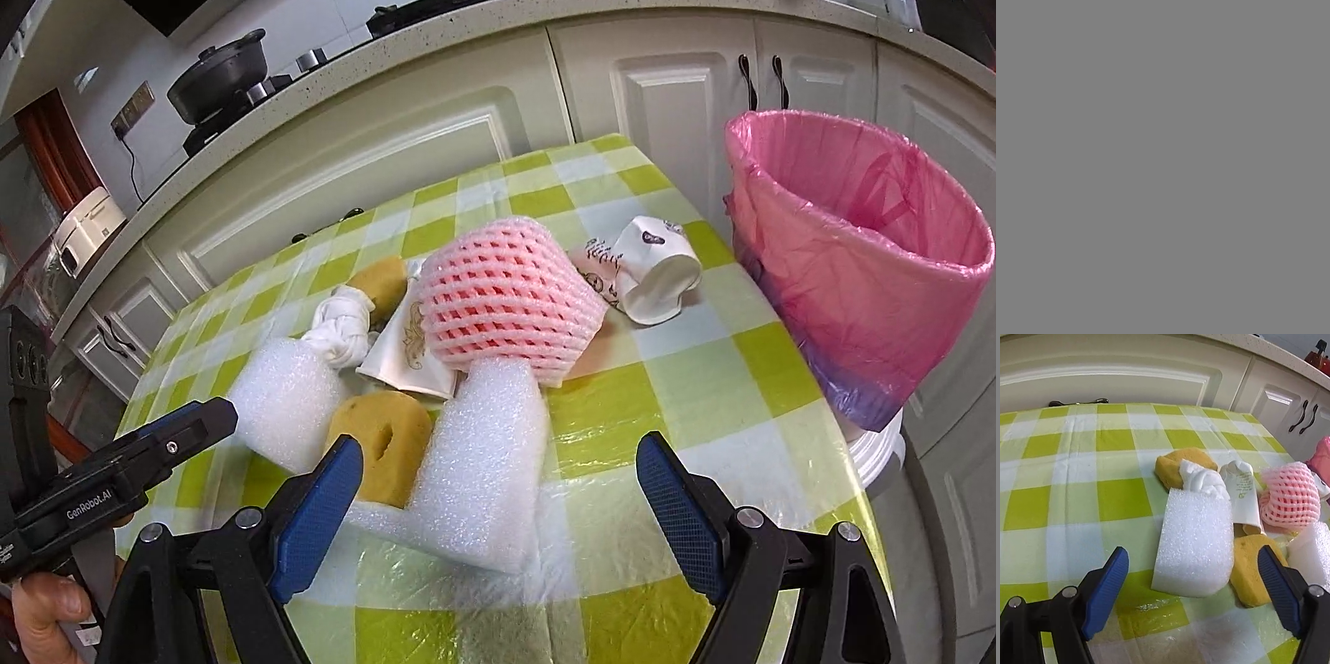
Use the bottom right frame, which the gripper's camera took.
Input: Could you tell me how far apart pixel (1153, 467) and the knotted white rag located at (1204, 479) really are? Use centimetres. No need to be exact.
Output: 10cm
Input: Checking: how far is pixel (1312, 568) from my camera right now? Use centimetres. No need to be exact.
Output: 16cm
Input: Guess how far the white foam block located at (1195, 545) is from the lens. Use centimetres. No need to be exact.
Output: 13cm
Input: What's the range from the camera to the green-checked table located at (1025, 494)? Use centimetres. No need to be exact.
Output: 21cm
